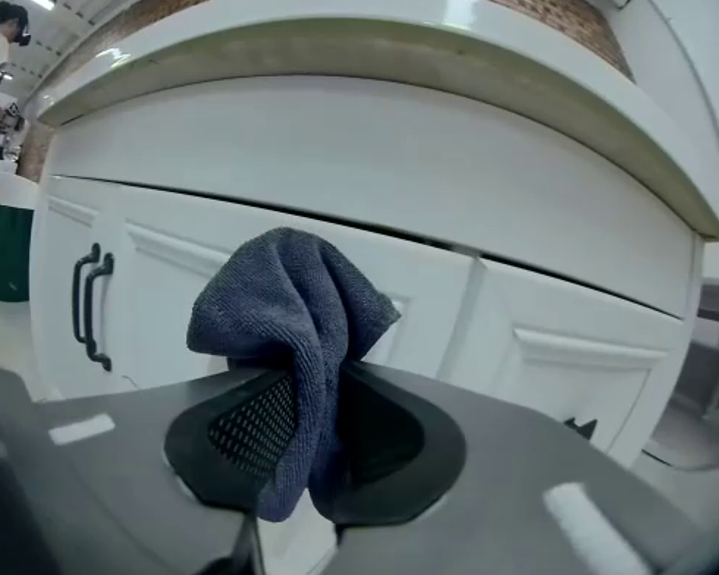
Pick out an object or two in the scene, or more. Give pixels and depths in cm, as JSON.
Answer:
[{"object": "cloth", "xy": [291, 327], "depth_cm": 9.2}]

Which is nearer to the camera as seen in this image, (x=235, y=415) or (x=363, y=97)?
(x=235, y=415)

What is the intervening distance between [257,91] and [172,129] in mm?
75

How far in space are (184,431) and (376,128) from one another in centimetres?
14.8

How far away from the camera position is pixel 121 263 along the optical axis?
4.74 inches

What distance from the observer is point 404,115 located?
3.92 inches

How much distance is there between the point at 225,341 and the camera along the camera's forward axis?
8.7 centimetres

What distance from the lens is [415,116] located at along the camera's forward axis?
0.100 m

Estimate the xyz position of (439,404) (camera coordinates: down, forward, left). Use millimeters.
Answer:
(40, 72, -28)

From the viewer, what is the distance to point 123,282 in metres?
0.123

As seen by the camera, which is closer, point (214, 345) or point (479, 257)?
point (214, 345)

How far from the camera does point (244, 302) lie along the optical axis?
90 millimetres

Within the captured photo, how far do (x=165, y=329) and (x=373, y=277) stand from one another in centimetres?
15.5

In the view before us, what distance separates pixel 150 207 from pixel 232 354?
0.428 feet

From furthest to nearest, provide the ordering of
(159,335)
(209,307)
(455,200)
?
(159,335), (455,200), (209,307)

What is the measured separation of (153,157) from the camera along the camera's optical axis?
0.106m

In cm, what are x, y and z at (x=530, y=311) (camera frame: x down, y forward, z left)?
(1.6, 11.3, -9.7)

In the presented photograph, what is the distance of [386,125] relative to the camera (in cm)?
10.1
